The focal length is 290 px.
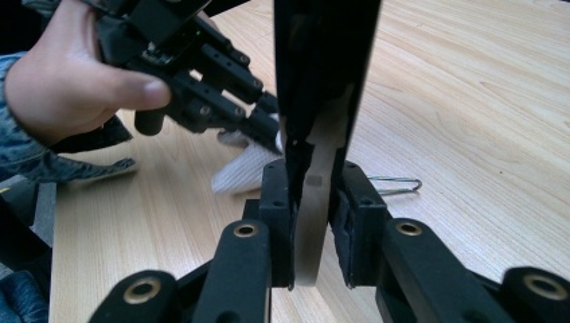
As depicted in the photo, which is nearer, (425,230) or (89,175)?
(425,230)

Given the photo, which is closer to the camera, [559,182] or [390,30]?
[559,182]

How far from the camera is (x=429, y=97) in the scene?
0.923 ft

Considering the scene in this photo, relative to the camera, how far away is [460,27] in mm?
349

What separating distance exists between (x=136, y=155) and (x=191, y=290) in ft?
0.952

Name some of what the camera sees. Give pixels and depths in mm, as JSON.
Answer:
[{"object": "cloth", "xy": [243, 172], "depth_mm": 212}]

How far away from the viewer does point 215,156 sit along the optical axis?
0.288 metres

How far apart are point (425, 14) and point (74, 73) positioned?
406mm

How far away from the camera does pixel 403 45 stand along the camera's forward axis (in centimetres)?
34.9

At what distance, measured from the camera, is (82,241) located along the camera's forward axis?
0.825ft

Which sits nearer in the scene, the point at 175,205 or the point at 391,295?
the point at 391,295

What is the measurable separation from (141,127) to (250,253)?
228 millimetres

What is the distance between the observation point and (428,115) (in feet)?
0.877

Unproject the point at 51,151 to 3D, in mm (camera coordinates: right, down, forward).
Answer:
(-181, -8, 226)

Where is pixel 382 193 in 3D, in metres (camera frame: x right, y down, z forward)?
(0.075, 0.024, 0.224)

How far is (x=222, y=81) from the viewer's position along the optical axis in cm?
20.9

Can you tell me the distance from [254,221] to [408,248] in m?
0.035

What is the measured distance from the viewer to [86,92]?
0.164 m
